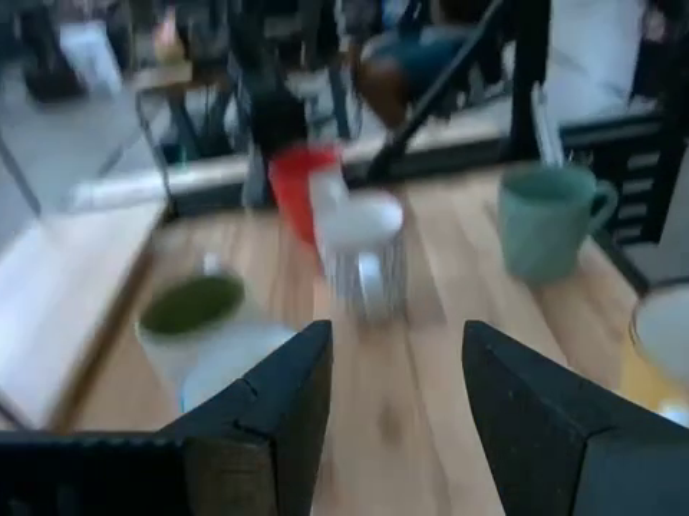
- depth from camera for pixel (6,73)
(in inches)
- 167.7 in, roughly.
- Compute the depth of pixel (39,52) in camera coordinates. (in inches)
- The depth is 172.5 in.
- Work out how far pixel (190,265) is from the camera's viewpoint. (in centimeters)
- The camera is 60.5 cm from pixel (190,265).
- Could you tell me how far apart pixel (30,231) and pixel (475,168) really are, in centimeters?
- Roughly 64.0 cm in a straight line.
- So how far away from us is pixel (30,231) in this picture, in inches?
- It's 26.1 in away.
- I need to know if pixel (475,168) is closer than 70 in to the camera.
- yes
